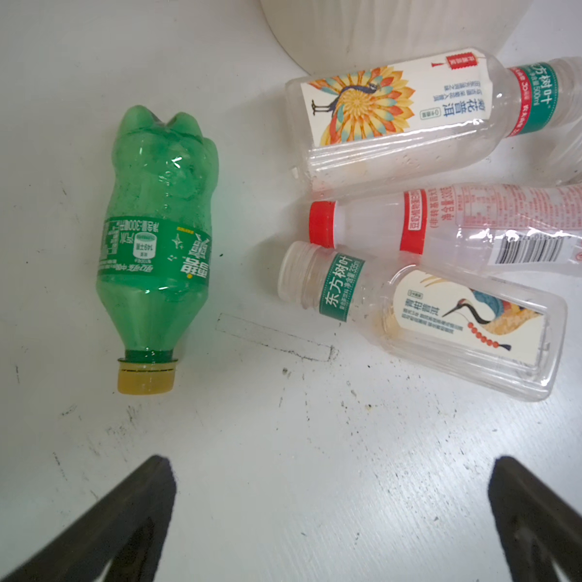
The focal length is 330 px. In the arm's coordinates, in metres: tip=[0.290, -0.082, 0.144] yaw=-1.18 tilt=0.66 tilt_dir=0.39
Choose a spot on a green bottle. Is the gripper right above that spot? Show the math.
Green bottle: at (154, 267)
Going straight down, the gripper lands at: (328, 410)
Offset right in the picture ~ -0.096 m
Offset up in the picture ~ 0.080 m
Picture right, in the arm's axes = (cos(yaw), sin(yaw)) = (cos(-1.18), sin(-1.18)) = (0.381, -0.925)
Picture up, in the arm's axes = (-sin(yaw), cos(yaw)) = (0.925, 0.381)
Move = offset right * picture right + offset up * picture up = -0.096 * (0.381, -0.925) + 0.080 * (0.925, 0.381) = (0.037, 0.119) m
New position = tip + move = (0.290, -0.082) + (0.037, 0.119) = (0.327, 0.037) m
Length of the move = sqrt(0.037**2 + 0.119**2) = 0.125 m
Lined up (within 0.02 m)? 0.125 >= 0.02, so no
